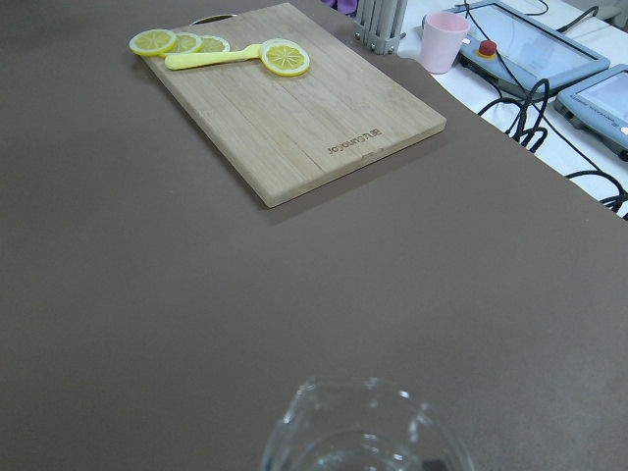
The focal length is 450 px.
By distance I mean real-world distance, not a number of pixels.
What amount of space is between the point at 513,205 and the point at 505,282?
10.1 centimetres

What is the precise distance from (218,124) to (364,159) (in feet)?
0.520

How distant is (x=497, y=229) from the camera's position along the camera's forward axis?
1.440ft

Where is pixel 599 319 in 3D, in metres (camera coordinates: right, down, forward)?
(0.240, 0.072, 0.382)

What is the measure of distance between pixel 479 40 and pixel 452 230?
0.557m

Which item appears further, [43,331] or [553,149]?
[553,149]

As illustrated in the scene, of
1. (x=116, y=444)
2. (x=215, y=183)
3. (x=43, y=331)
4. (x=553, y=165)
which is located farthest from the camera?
(x=553, y=165)

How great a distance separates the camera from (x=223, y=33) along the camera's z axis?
0.600 meters

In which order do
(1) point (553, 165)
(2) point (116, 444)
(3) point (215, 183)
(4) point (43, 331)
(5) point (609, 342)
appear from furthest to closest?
(1) point (553, 165) → (3) point (215, 183) → (5) point (609, 342) → (4) point (43, 331) → (2) point (116, 444)

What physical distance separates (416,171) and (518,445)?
0.275 meters

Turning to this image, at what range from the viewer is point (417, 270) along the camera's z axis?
0.399m

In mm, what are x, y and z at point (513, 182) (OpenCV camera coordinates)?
(212, -56, 484)

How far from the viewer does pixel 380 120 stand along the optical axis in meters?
0.506

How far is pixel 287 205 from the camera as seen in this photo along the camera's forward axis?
0.436m

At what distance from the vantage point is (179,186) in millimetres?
440

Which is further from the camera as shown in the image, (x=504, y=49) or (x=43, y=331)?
(x=504, y=49)

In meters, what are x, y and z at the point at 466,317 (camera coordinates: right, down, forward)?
(0.124, 0.069, 0.373)

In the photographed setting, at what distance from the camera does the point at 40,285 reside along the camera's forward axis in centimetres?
35.9

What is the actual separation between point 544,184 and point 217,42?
423 millimetres

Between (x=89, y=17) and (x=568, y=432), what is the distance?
29.09 inches

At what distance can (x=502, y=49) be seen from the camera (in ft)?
2.693

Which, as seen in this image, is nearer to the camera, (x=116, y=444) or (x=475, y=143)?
(x=116, y=444)

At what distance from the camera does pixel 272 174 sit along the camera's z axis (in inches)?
17.21
